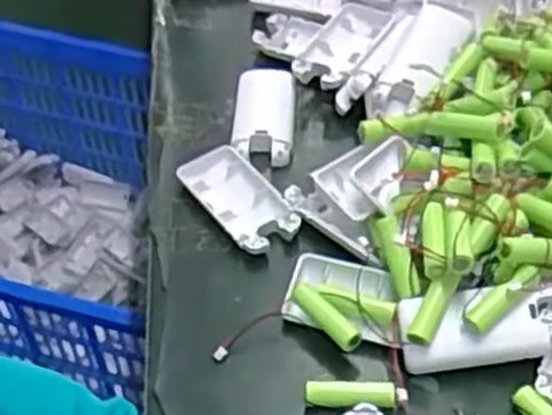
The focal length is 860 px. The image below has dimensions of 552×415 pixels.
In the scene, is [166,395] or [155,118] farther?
[155,118]

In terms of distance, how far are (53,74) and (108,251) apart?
1.003ft

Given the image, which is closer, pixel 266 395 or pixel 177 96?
pixel 266 395

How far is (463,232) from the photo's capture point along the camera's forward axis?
48.1 cm

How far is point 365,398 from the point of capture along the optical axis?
47.1 cm

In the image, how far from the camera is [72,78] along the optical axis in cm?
146.0

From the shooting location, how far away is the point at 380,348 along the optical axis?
506mm

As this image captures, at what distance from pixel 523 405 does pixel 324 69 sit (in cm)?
31.6

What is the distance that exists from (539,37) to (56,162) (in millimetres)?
1144

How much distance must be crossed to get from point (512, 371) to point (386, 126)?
0.19 meters

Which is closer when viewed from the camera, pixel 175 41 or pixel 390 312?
pixel 390 312

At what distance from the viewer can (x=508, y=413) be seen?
0.47m

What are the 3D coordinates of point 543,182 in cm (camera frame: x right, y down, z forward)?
(16.3, -1.5, 52.5)

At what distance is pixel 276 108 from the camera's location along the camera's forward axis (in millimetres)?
671

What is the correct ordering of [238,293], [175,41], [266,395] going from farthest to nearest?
[175,41] → [238,293] → [266,395]

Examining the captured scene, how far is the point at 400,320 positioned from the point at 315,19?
337 mm

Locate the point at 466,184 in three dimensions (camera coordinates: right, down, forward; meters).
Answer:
(0.113, -0.013, 0.513)

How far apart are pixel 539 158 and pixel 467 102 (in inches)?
2.84

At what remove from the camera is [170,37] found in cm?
76.5

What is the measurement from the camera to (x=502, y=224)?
1.642 feet

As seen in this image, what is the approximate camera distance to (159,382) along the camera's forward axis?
0.51m

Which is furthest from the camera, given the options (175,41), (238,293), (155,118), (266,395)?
(175,41)

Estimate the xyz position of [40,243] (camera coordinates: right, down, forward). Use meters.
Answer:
(-0.398, 0.063, 1.474)
